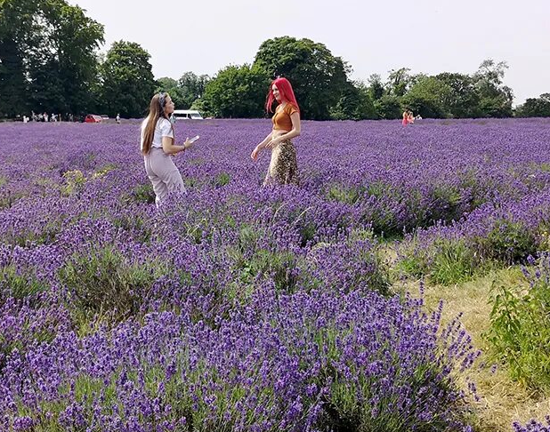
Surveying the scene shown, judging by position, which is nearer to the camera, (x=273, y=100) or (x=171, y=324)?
(x=171, y=324)

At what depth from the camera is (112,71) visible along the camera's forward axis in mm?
48204

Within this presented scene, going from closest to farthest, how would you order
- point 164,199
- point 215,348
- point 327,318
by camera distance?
point 215,348 < point 327,318 < point 164,199

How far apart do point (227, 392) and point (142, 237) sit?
2452 millimetres

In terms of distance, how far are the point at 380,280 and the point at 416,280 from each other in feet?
2.12

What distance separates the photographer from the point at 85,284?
3331mm

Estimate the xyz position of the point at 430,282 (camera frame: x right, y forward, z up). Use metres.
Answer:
(1.05, 4.28, -0.44)

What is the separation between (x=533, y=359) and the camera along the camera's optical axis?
2.88 metres

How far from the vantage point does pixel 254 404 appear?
1.91 meters

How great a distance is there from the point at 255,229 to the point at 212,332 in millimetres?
1702

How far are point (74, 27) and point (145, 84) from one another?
901 centimetres

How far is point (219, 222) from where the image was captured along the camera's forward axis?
14.3 ft

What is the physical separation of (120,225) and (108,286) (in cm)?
113

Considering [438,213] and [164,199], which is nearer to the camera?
[164,199]

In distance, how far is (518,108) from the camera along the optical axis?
6352 centimetres

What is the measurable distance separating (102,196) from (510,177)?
4.29 meters

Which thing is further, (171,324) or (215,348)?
(171,324)

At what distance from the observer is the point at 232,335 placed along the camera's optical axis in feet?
7.80

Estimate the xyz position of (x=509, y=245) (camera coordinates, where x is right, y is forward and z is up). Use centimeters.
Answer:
(166, 447, -20)

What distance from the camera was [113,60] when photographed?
50087 millimetres

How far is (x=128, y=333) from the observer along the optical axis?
2357 mm

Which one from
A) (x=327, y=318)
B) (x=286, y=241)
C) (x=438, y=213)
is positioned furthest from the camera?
(x=438, y=213)

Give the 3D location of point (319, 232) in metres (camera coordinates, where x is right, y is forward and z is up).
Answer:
(0.34, 4.71, -0.12)
